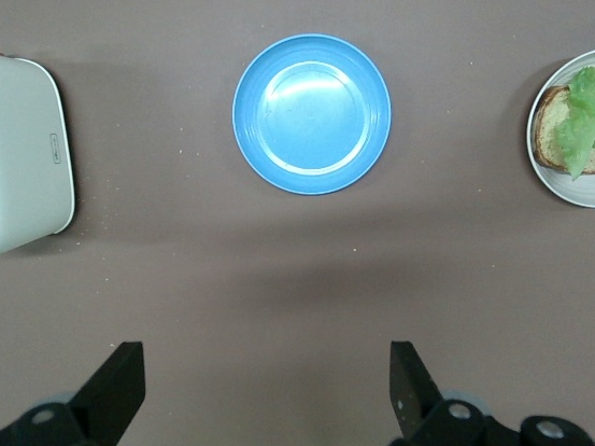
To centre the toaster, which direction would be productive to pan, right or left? Left
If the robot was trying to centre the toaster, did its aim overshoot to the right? Yes
